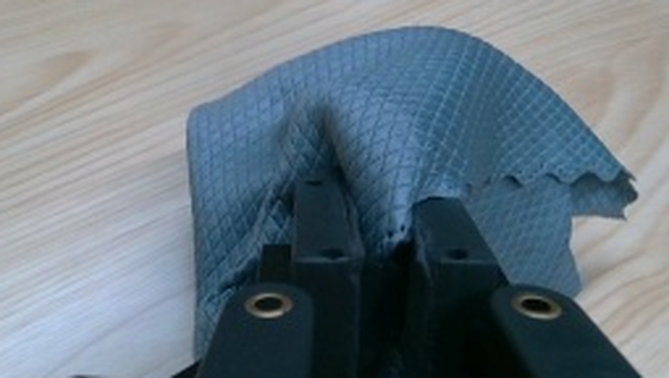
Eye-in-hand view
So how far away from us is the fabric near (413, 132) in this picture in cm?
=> Approx. 9.7 cm
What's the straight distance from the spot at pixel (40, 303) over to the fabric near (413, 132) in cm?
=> Approx. 11.0 cm
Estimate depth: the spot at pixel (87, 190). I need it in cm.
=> Approx. 16.6 cm
